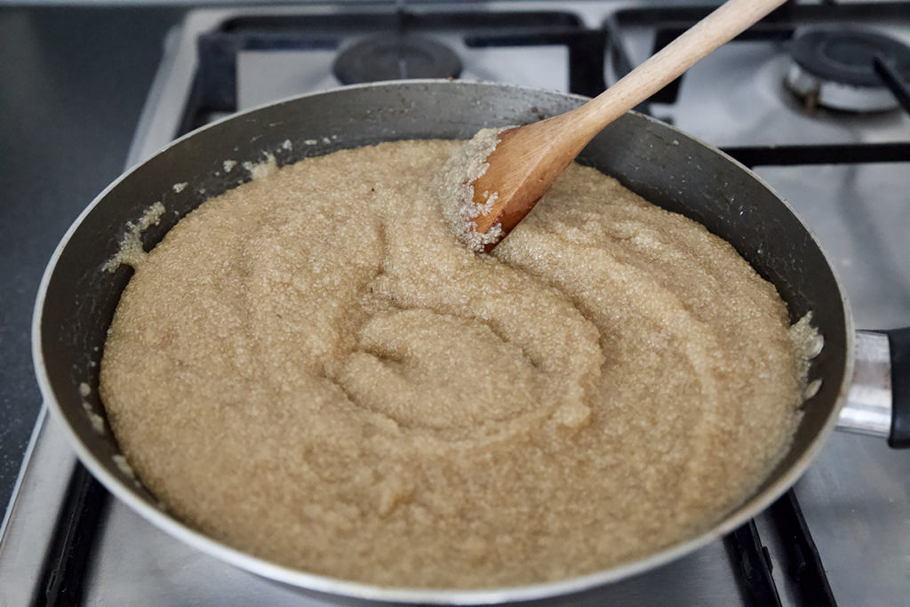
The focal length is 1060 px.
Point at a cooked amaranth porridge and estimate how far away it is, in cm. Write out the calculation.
Location: (445, 376)
Endpoints: (107, 359), (794, 392)
Span in pixels = sqrt((794 - 107)^2 + (392 - 359)^2) = 688 px
Actual span: about 23.6 cm
Depth = focal length * actual span / span in pixels = 1060 * 23.6 / 688 = 36.4 cm
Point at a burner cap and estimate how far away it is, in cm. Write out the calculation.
Location: (395, 60)
Endpoints: (335, 62), (458, 59)
Span in pixels = sqrt((458 - 335)^2 + (62 - 59)^2) = 123 px
Actual span: about 5.9 cm
Depth = focal length * actual span / span in pixels = 1060 * 5.9 / 123 = 50.8 cm
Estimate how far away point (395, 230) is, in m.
0.41
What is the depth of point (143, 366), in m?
0.37
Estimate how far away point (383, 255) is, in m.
0.41
